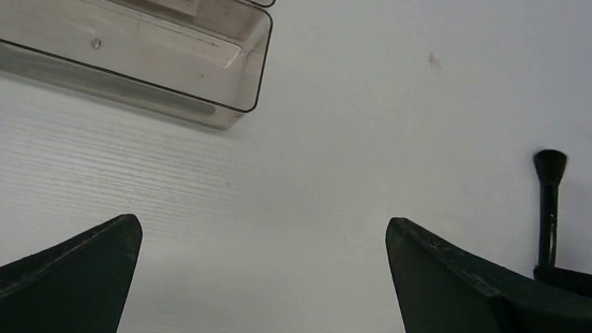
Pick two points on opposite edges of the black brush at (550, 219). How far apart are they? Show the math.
Actual size ≈ 12.7 cm
Edges: (550, 149), (550, 268)
Apparent size = 268 - 149 = 119 px
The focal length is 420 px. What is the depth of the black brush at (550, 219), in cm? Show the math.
Depth = focal length * actual size / apparent size = 420 * 12.7 / 119 = 44.8 cm
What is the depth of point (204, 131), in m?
0.327
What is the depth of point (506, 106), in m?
0.451
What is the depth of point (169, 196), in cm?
31.2
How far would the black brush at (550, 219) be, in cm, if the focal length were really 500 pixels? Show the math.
Depth = focal length * actual size / apparent size = 500 * 12.7 / 119 = 53.4 cm
